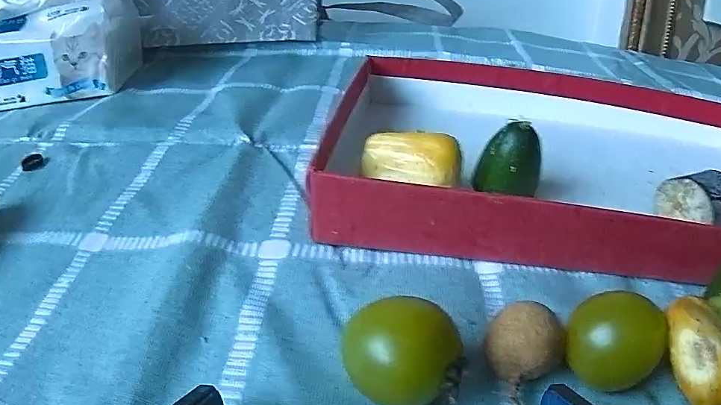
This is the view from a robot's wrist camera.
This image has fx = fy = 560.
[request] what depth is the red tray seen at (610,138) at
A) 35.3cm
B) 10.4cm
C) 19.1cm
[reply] A)
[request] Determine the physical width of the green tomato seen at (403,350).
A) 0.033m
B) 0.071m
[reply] A)
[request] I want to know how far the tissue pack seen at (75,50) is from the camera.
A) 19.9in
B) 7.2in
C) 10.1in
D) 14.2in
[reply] D)
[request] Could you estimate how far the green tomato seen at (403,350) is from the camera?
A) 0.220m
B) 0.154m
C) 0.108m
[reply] B)
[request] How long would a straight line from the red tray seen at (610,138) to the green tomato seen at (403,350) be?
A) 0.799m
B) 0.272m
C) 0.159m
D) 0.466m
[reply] B)
